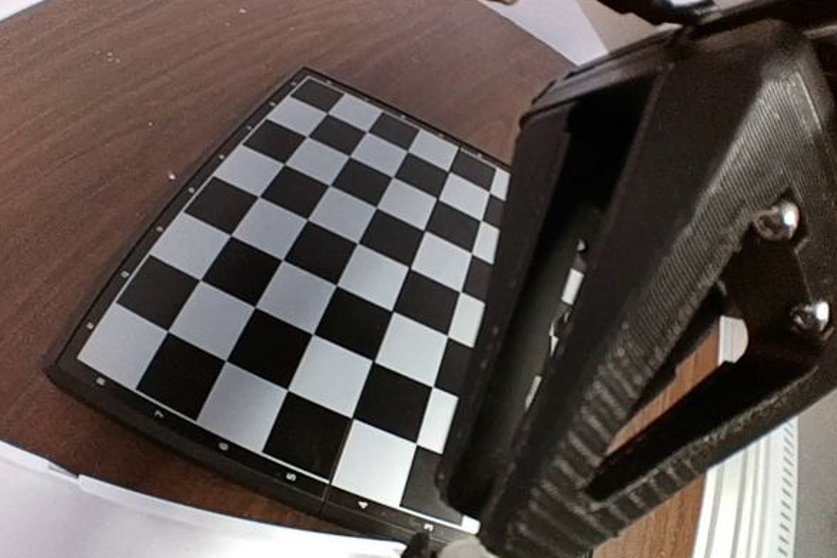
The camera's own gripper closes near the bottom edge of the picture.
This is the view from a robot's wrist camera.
Q1. Estimate how much forward motion is left before the fingertips draw even with the black square at (180, 375). Answer in cm. Tell me briefly.
A1. 9.1 centimetres more.

Q2. does the gripper need to shift right to line up with the black square at (180, 375)
True or false?
A2. false

